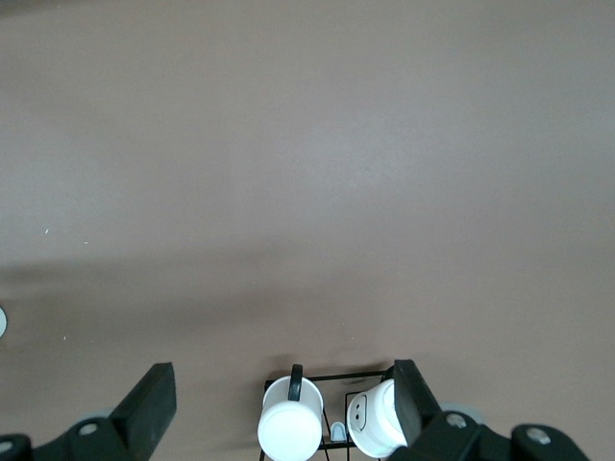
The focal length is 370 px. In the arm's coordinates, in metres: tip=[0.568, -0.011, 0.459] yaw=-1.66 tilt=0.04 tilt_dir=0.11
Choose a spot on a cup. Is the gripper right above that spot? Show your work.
Cup: pixel (291, 417)
Where the gripper would land: (302, 246)
Error right in the picture ~ -0.014 m
Error up in the picture ~ -0.202 m
Picture right, in the arm's axes = (cos(yaw), sin(yaw)) = (cos(-1.66), sin(-1.66)) = (-0.089, -0.996)
Picture up, in the arm's axes = (-sin(yaw), cos(yaw)) = (0.996, -0.089)
Move = error right * picture right + error up * picture up = -0.014 * (-0.089, -0.996) + (-0.202) * (0.996, -0.089) = (-0.200, 0.032) m
New position = tip + move = (0.568, -0.011) + (-0.200, 0.032) = (0.368, 0.021) m
Length of the move = sqrt((-0.200)**2 + 0.032**2) = 0.203 m
Lined up (within 0.02 m)? 0.203 >= 0.02, so no
